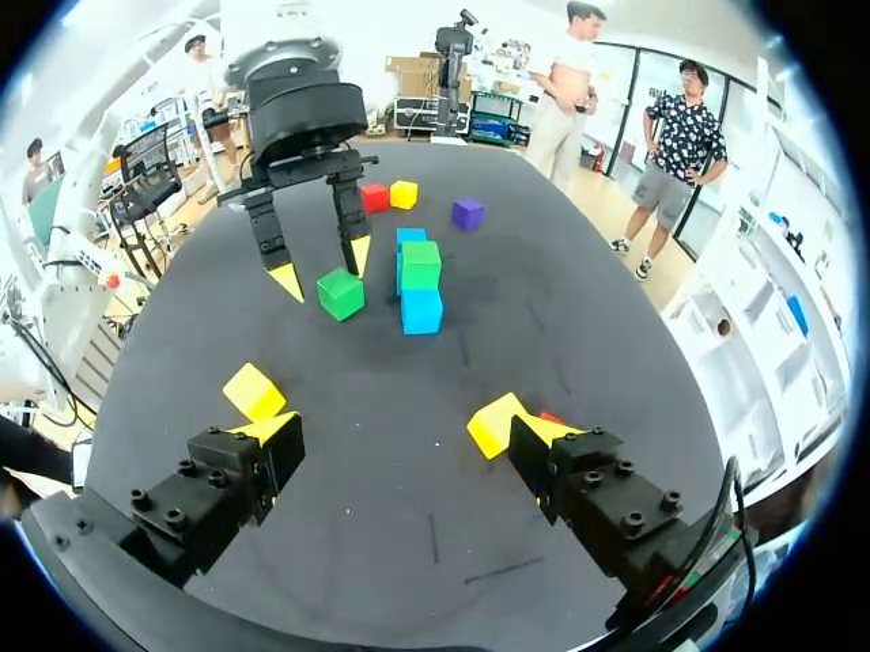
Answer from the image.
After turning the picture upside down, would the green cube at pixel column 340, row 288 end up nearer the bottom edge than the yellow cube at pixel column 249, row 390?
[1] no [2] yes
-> [2] yes
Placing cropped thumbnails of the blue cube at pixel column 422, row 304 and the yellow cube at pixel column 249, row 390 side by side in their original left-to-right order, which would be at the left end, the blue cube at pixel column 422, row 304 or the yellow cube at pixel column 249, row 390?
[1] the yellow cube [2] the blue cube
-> [1] the yellow cube
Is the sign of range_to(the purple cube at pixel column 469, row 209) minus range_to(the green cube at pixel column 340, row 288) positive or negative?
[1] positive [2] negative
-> [1] positive
